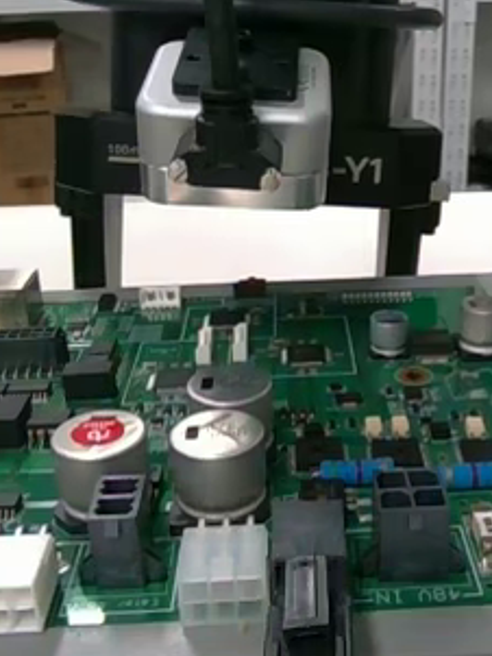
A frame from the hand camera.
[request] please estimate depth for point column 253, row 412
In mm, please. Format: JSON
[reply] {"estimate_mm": 176}
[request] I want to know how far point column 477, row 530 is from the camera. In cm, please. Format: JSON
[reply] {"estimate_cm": 15.1}
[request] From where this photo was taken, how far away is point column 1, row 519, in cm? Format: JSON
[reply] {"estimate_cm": 17.2}
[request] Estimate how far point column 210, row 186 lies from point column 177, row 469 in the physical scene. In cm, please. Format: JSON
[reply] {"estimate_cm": 6.9}
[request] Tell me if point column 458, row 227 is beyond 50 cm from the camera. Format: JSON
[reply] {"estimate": true}
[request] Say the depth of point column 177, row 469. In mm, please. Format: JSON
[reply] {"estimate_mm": 162}
